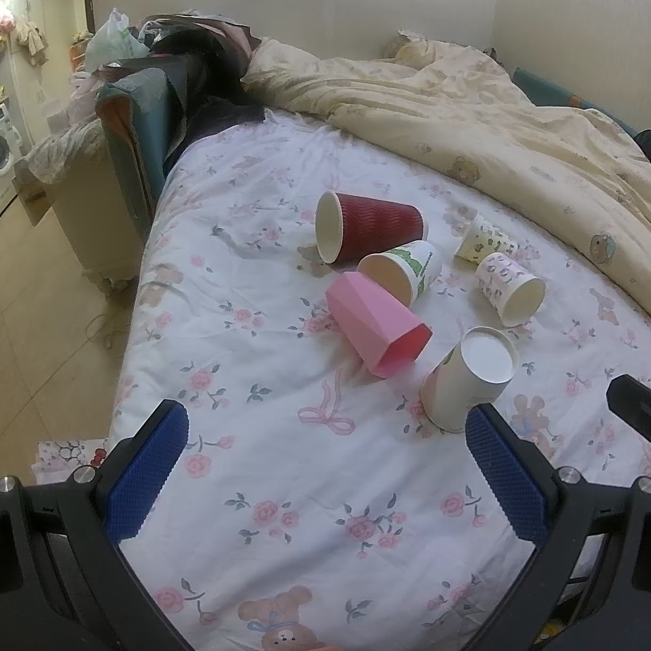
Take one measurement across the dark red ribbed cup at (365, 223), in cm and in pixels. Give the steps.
Physical size: about 13.6 cm
Edge pixels: (315, 229), (423, 217)
Size in the image = sqrt((423 - 315)^2 + (229 - 217)^2) = 109 px
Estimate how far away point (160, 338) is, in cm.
29.2
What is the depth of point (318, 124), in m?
0.742
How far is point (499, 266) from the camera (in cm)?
34.0
